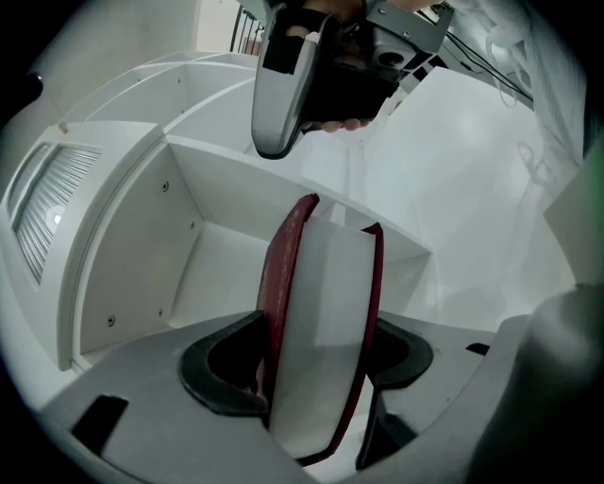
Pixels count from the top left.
Compare the spot at (423, 307) with the book at (325, 283): which one is closer to the camera? If something is missing from the image, reply "skip".
=> the book at (325, 283)
